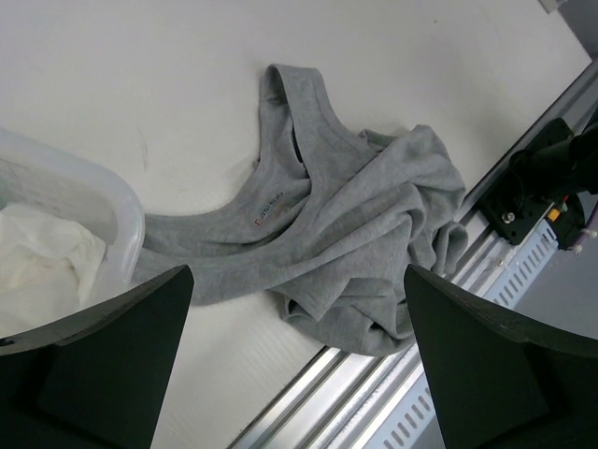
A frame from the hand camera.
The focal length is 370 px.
For the next grasp on the cloth near [339, 208], shift left or shift right? Use a full sentence.
The cloth near [339, 208] lies to the gripper's right.
how far till the fingertips are even with the white garment near [50, 256]
(in centimetres) A rough figure will do. Use a full sentence.
The along-axis distance from the fingertips to the white garment near [50, 256] works out to 5 centimeters.
Distance the end effector must still advance to draw even with the white basket near [42, 177] in centimetres? A rough figure will do. Use a full sentence.
Along the tool axis, the white basket near [42, 177] sits beyond the tool tip by 7 centimeters.
